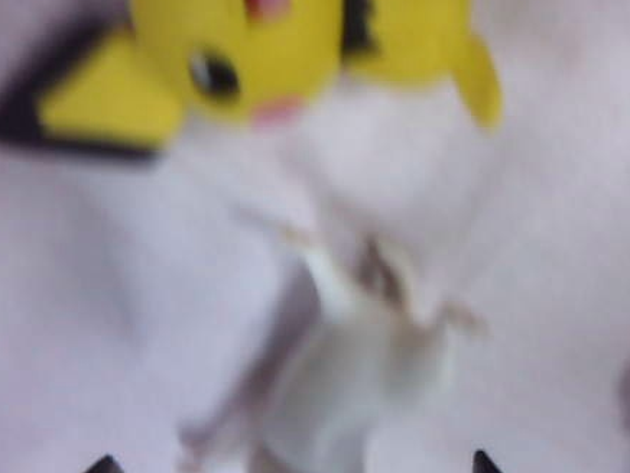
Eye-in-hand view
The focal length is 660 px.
Question: How far is it from the spot at pixel (531, 104) over to the spot at pixel (265, 447) in inches? A rough figure will do.
Answer: Just about 3 in.

Question: What's the z-distance of the spot at pixel (531, 104) from the camera in inches? A rough figure will do.
Answer: It's roughly 4 in from the lens.

Question: what depth is the spot at pixel (454, 132) at
I need it in inches. A rough figure will do.
Answer: I'd estimate 4 in.

Question: For the log: distance between the spot at pixel (418, 185) and the spot at pixel (55, 326) in inches? A rough figure will do.
Answer: Somewhere around 3 in.

Question: is the spot at pixel (55, 326) further away than 2 in from cam
Answer: Yes

Question: What is the distance between the camera and the spot at pixel (418, 185) in inches? A rough figure will do.
Answer: 5 in, roughly.

Question: Determine whether the spot at pixel (250, 265) is positioned at a distance of less than 6 in from the camera.
Answer: Yes

